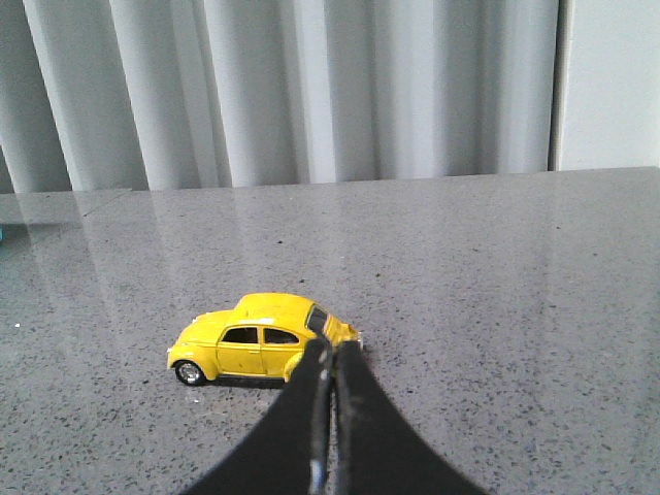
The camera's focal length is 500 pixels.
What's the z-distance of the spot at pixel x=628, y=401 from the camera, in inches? About 9.6 in.
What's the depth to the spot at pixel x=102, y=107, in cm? Roughly 71.8 cm from the viewpoint.
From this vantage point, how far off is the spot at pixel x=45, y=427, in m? About 0.261 m from the camera.
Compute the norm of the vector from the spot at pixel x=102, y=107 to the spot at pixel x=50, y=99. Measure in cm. 6.7 cm
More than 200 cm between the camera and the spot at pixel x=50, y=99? No
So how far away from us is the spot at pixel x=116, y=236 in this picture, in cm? I'd say 53.6 cm.
